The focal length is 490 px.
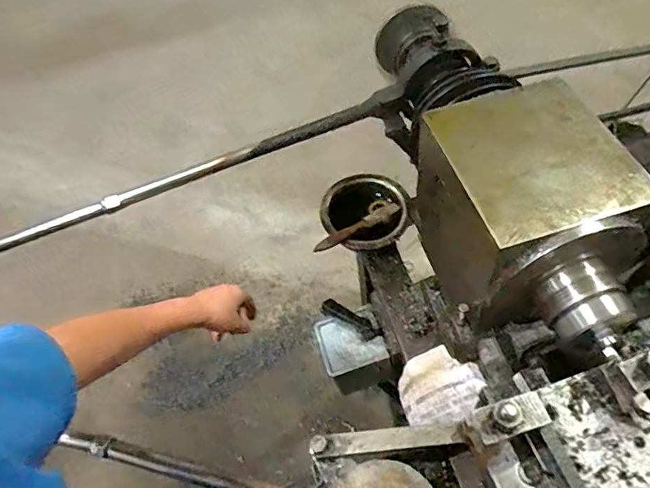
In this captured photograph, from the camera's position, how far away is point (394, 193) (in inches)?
29.14

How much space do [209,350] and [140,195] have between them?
0.94m

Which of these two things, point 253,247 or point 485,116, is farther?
point 253,247

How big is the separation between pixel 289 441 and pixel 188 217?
83.8 centimetres

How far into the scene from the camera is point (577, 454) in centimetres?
38.2

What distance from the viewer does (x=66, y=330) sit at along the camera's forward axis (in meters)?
0.49

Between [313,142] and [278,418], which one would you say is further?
[313,142]

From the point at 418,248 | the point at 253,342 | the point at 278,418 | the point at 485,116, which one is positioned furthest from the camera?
the point at 253,342

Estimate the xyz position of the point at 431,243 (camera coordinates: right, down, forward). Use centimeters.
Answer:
(12.9, -0.1, 58.3)

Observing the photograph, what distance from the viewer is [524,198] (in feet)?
1.35

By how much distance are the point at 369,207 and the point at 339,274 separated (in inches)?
31.41

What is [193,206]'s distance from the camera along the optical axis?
1710 millimetres

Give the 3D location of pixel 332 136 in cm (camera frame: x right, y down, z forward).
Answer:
(2.5, -35.1, 158.4)

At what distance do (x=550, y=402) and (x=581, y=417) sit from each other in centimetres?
2.5

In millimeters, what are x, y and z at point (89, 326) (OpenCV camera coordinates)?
(-233, 81, 507)

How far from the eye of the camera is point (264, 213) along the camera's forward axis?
1724mm

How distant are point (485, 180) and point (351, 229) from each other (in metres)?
0.30

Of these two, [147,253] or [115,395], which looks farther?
[147,253]

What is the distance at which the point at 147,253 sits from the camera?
1.71 meters

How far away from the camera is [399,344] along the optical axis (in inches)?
27.10

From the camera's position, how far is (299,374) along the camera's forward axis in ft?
4.51

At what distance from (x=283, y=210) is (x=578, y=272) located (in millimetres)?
1369

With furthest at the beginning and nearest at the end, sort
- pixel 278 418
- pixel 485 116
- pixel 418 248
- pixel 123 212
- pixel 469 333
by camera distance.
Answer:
pixel 123 212 > pixel 278 418 > pixel 418 248 > pixel 469 333 > pixel 485 116
